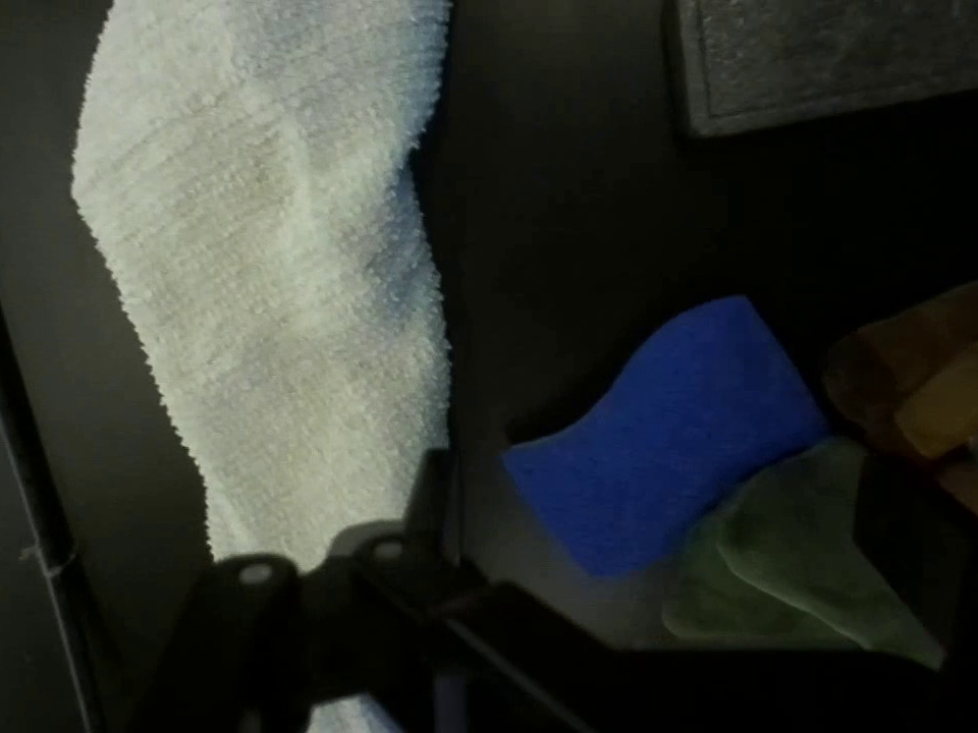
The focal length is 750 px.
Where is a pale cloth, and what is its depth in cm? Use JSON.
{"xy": [271, 265], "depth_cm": 26.2}
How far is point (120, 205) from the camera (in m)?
0.256
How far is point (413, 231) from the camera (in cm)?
26.4
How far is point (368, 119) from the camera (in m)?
0.242
